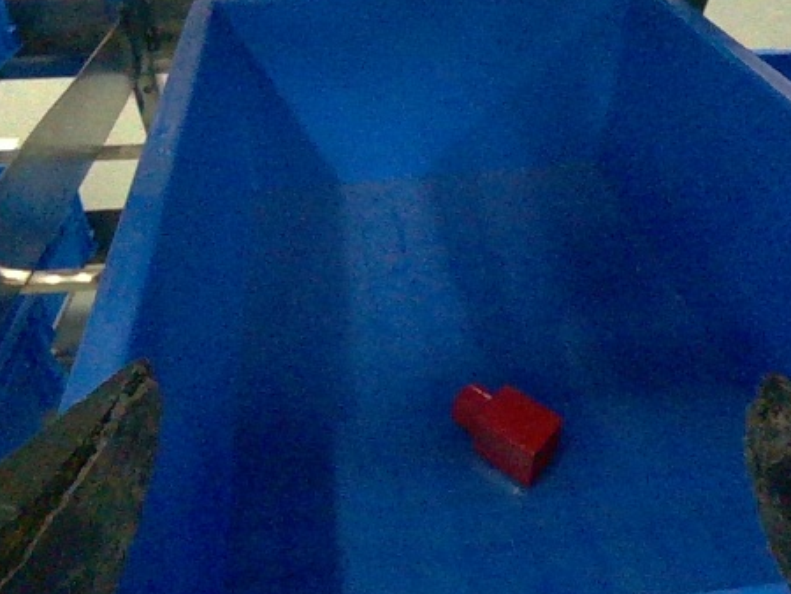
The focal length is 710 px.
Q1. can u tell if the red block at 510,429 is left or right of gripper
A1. Right.

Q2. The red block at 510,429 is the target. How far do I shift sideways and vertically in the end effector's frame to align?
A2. Right by 5.5 centimeters; down by 21.1 centimeters.

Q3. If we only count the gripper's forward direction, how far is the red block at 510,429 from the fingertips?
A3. 19.5 centimeters.

